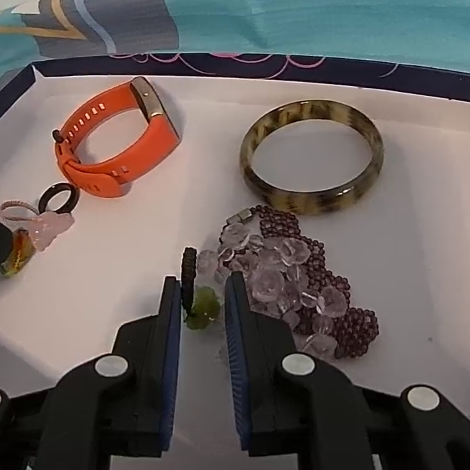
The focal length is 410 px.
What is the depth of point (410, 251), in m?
0.131
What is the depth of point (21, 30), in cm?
36.3
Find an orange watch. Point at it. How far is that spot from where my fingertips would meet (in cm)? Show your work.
Where the fingertips would meet: pixel (202, 300), depth ≈ 12.9 cm
Orange watch: pixel (105, 179), depth ≈ 17.9 cm
Forward = object depth − fingertip depth = 17.9 − 12.9 = 5.0 cm
Right of the fingertips ≈ -4.3 cm
Down from the fingertips ≈ -4.0 cm
Total distance = √(forward² + right² + down²) = √(5.0² + (-4.3)² + (-4.0)²) = 7.7 cm
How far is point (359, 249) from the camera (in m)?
0.137
